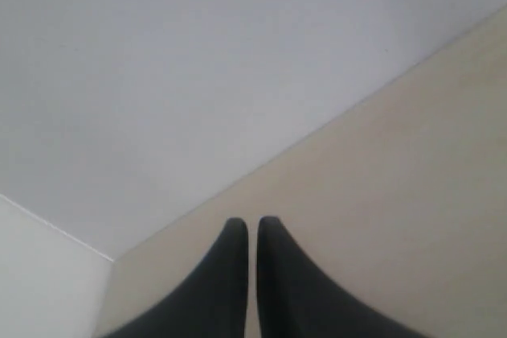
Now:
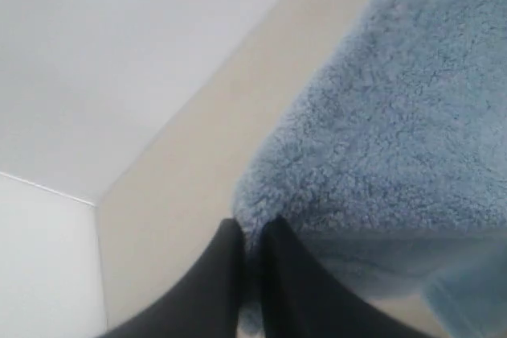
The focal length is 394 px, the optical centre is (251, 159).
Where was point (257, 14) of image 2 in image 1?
[324, 111]
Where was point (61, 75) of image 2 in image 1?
[108, 135]
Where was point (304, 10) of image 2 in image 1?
[376, 121]
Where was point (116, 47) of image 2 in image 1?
[167, 119]
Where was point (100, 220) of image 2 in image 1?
[116, 280]
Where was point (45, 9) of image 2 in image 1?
[104, 73]
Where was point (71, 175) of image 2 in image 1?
[100, 228]
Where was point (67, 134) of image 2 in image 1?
[103, 190]
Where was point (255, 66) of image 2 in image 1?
[308, 167]
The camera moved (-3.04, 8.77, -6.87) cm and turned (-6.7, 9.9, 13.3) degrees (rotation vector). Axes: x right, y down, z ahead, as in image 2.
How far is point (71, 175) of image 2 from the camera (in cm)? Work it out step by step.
Match in image 1: (100, 228)
Lens distortion: small
Corrected for the turn = (100, 228) rotated by (6.7, -9.9, -13.3) degrees = (37, 228)
Disparity in y = 228 - 175 = 53 px
Pixels from centre = 228 - 159 = 69 px
Depth = (focal length × move down - pixels from centre × move ahead) / disparity = (394 × 8.77 - 69 × (-6.87)) / 53 = (3455.38 - (-474.03)) / 53 = 3929.41 / 53 = 74.1 cm
